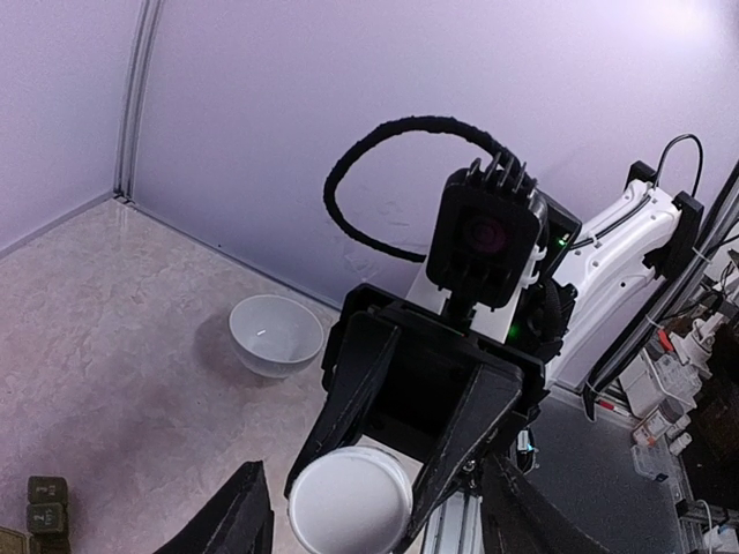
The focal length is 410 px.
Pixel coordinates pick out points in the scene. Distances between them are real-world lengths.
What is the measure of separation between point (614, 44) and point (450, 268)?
1.741 feet

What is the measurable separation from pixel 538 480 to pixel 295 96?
681 mm

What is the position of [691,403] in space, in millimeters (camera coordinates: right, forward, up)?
(671, 642, -264)

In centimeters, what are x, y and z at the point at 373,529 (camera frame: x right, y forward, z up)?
(0.1, 8.6, -6.1)

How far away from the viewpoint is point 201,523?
0.064 metres

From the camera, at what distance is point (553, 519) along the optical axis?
0.062 m

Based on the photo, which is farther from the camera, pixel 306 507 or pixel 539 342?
pixel 539 342

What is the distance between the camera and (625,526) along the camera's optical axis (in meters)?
0.463

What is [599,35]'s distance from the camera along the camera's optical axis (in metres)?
0.433

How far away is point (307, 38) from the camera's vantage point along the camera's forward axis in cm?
53.7

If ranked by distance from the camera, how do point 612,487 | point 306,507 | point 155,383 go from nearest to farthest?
point 306,507
point 155,383
point 612,487

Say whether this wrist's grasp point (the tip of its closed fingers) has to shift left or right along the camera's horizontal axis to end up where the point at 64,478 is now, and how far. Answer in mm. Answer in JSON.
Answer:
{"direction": "left", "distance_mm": 286}

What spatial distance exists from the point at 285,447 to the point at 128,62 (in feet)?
2.280

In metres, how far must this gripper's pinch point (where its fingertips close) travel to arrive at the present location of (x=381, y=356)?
0.064

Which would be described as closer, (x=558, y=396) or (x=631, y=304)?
(x=631, y=304)

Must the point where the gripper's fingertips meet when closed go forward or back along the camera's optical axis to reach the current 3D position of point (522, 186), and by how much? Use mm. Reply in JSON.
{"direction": "forward", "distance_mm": 28}

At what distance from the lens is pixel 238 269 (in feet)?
2.141

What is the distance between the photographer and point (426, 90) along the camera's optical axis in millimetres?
539

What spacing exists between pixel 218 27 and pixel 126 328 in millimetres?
491

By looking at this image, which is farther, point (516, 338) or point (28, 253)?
point (28, 253)

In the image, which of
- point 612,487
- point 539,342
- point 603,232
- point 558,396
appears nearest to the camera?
point 539,342

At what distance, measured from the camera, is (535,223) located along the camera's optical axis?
0.121 metres

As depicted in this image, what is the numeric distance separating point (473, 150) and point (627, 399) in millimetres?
637

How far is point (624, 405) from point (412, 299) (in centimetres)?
79.0

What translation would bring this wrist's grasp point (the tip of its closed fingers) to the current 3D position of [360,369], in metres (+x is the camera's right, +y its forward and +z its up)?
(-0.005, 0.055, 0.016)

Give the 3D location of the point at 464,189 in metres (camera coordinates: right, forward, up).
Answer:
(0.030, 0.125, 0.028)

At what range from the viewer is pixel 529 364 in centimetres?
17.1
